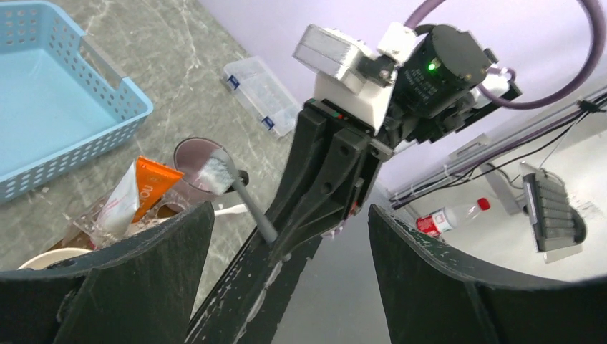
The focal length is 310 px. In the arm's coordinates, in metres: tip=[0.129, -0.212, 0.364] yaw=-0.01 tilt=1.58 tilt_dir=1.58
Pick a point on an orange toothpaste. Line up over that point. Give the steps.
Orange toothpaste: pixel (159, 177)
Spot straight below the gripper: (116, 338)
Gap right in the image ≈ -0.040 m, after correcting for the viewing angle (in raw pixels, the point is right of the landing spot)
Gap up in the image ≈ 0.121 m
Image right, in the arm's axes = (cos(yaw), sin(yaw)) = (cos(-0.01), sin(-0.01)) = (1.000, -0.010)
Image up, in the arm's axes = (-sin(yaw), cos(yaw)) = (0.010, 1.000)
Move = gap right × image right + gap up × image up = -0.040 × (1.000, -0.010) + 0.121 × (0.010, 1.000) = (-0.039, 0.121) m
New position = tip + move = (0.129, -0.212) + (-0.039, 0.121) = (0.090, -0.091) m
Length of the move = √((-0.039)² + 0.121²) = 0.127 m
Lined up already (within 0.02 m)? 0.127 ≥ 0.02, so no
